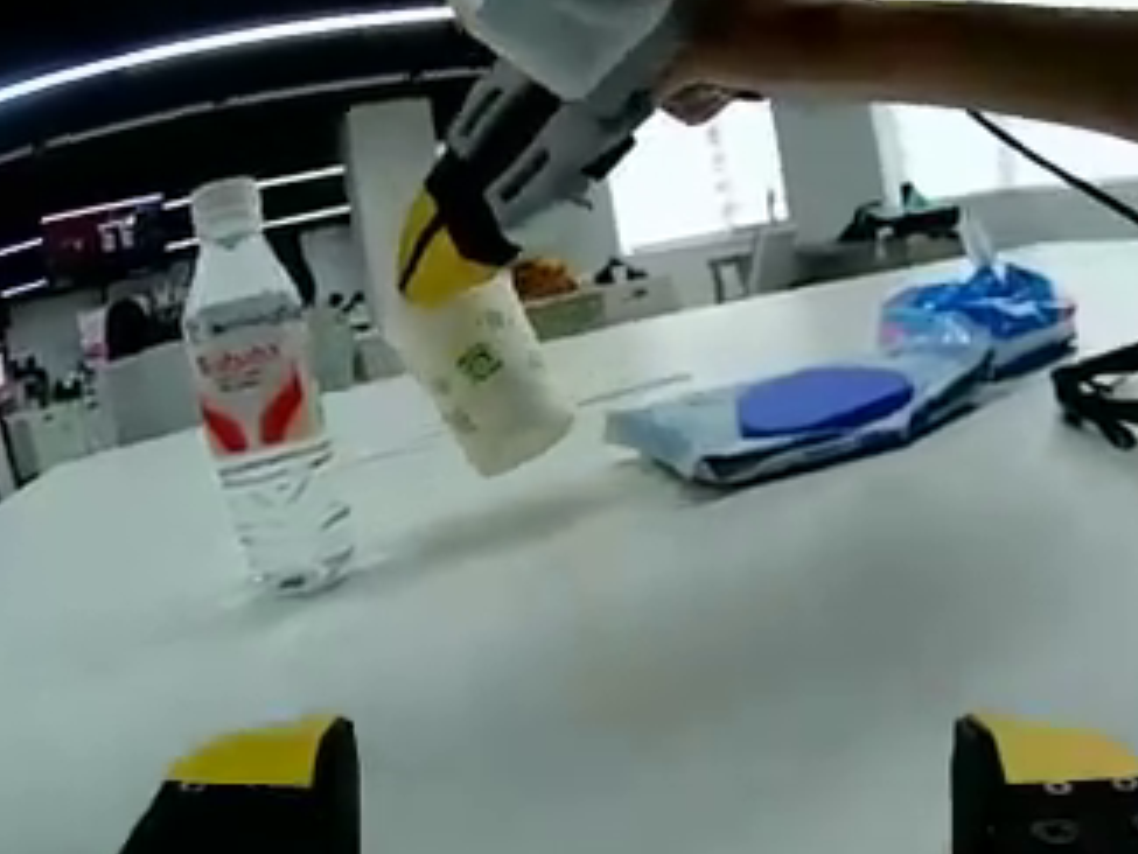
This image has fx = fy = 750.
Prompt: how long is the paper cup
A. 156 millimetres
B. 84 millimetres
Response: B. 84 millimetres

Prompt: Edge to edge, how wide is the paper cup?
A. 58 millimetres
B. 33 millimetres
C. 18 millimetres
Response: A. 58 millimetres

Prompt: Now find how far the bottle at (260, 425) is from the paper cup at (470, 351).
A. 224 millimetres
B. 108 millimetres
Response: B. 108 millimetres

